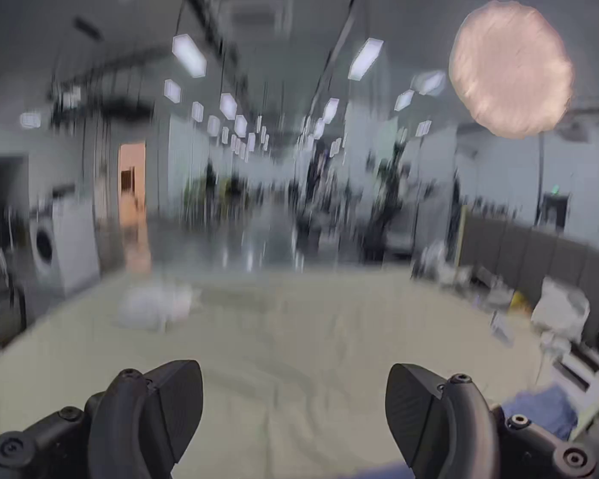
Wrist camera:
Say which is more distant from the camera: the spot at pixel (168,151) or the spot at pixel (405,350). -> the spot at pixel (168,151)
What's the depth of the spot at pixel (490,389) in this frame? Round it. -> 0.4 m
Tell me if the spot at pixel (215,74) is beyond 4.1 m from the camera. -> yes
